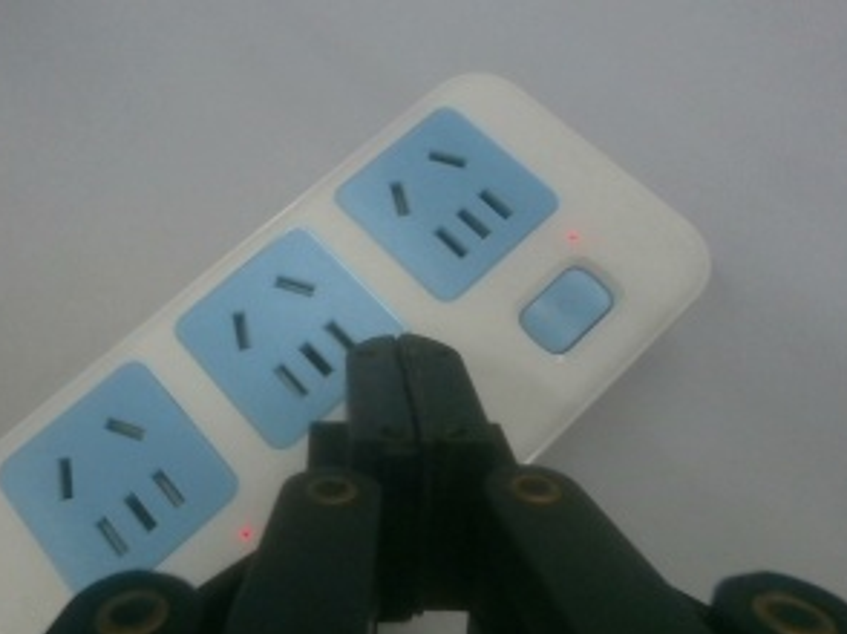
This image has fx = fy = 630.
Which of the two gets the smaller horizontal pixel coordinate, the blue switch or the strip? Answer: The strip.
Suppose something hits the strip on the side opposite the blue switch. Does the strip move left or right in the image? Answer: Right.
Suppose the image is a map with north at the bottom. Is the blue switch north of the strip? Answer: No.
